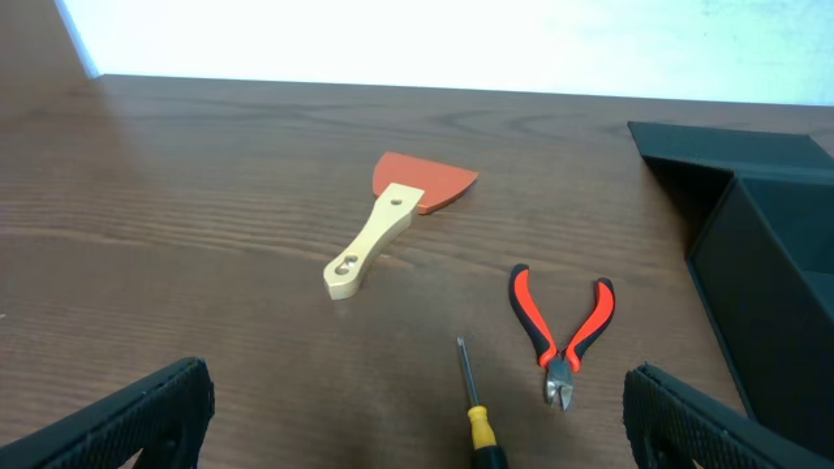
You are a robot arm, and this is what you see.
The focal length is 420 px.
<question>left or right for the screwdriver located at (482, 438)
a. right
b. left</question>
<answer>a</answer>
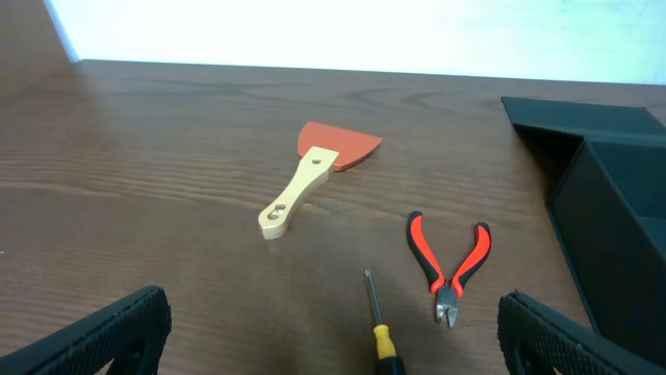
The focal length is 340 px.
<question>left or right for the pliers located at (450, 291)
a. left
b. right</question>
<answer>b</answer>
